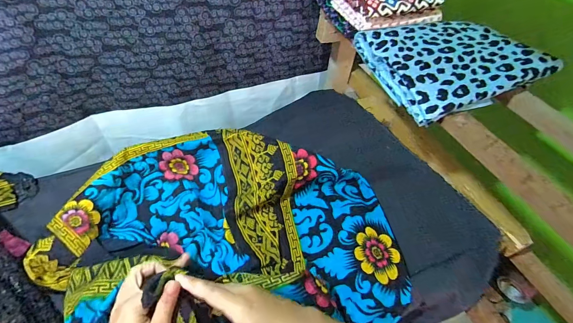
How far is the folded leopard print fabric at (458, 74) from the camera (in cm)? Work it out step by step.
Opposite edges: (378, 84), (562, 61)
Physical size ≈ 32.9 cm
Size in pixels = √((562 − 378)² + (84 − 61)²) = 185 px
Focal length ≈ 290 px
Distance from the camera = focal length × physical size ÷ size in pixels = 290 × 32.9 ÷ 185 = 51.6 cm
